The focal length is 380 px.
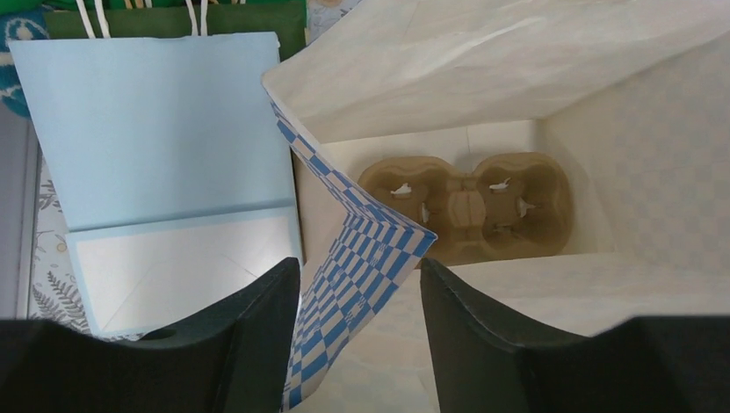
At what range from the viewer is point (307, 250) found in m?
0.379

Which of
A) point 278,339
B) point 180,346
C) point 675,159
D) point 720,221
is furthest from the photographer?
point 675,159

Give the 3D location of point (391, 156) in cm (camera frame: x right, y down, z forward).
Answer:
(2.8, -5.3, 40.3)

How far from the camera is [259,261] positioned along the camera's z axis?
0.368 meters

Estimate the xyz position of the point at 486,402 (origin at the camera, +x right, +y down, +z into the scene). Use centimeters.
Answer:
(2.4, 3.8, 7.2)

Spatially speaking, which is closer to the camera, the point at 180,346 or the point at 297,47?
the point at 180,346

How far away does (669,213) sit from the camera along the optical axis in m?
0.302

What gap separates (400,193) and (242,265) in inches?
6.83

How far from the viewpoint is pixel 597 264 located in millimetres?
343

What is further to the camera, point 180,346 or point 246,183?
point 246,183

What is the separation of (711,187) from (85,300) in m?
0.531

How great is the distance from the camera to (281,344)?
0.115m

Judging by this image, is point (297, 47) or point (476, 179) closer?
point (297, 47)

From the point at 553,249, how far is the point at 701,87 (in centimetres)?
18.6

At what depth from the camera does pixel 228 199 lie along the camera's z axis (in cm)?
35.5

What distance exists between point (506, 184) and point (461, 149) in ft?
0.197

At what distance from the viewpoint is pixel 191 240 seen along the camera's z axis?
1.168 ft

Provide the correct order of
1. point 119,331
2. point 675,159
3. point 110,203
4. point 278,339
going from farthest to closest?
point 119,331 → point 110,203 → point 675,159 → point 278,339

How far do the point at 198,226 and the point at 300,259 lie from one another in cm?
10.0

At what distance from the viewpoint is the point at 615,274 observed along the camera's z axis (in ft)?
1.038

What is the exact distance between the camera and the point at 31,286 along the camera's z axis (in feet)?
1.215

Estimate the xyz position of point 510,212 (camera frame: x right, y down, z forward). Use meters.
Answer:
(0.157, 0.006, 0.404)

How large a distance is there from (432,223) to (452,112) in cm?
11.5
